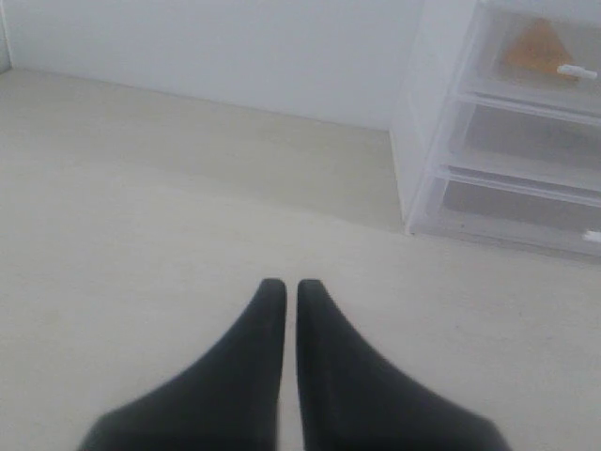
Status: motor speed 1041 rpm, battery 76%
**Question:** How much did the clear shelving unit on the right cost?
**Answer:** I can't tell its price from the photo.

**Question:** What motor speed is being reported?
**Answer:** 1041 rpm

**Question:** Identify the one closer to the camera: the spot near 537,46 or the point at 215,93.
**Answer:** the spot near 537,46

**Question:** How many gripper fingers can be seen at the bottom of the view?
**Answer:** There are two gripper fingers in view.

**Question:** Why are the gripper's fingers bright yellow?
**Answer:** They aren't yellow; the gripper's fingers are black.

